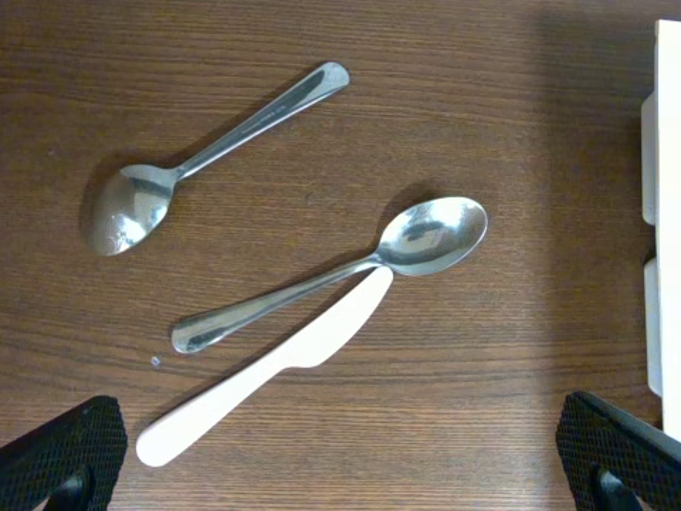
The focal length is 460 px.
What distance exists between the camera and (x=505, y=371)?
27.4 centimetres

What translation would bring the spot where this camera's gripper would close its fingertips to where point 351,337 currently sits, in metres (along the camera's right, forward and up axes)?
(0.006, 0.177, -0.014)

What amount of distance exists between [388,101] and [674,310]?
0.647ft

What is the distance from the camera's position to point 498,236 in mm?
284

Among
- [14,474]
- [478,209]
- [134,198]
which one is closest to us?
[14,474]

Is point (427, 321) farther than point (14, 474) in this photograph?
Yes

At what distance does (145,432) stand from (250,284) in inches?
3.97

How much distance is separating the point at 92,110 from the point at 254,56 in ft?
0.34

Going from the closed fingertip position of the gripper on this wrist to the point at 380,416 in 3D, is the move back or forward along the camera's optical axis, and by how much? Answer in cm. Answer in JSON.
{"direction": "forward", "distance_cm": 17.2}

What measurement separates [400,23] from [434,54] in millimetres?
30

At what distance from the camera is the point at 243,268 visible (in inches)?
10.76

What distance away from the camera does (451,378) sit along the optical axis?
27.2 cm

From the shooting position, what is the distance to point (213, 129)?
0.926 ft

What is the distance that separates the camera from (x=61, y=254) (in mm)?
269

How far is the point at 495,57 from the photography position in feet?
0.98

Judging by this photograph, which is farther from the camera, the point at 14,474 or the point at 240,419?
the point at 240,419

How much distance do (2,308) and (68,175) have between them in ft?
0.28

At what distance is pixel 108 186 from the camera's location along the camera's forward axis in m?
0.27

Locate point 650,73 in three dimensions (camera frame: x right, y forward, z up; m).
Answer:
(0.206, 0.302, 0.121)

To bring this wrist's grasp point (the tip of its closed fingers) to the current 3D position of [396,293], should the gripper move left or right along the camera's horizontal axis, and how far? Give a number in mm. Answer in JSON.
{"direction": "right", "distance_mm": 34}

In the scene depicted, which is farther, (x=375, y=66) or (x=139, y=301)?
(x=375, y=66)

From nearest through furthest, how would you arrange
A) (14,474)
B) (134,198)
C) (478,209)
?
(14,474), (134,198), (478,209)

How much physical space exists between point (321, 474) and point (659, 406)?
208mm

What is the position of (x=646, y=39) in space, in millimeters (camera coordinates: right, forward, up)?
(205, 304, 145)

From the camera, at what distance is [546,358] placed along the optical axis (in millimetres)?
276

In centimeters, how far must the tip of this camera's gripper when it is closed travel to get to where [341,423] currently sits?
18.2

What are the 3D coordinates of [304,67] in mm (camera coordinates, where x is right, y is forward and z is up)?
(-23, 290, 118)
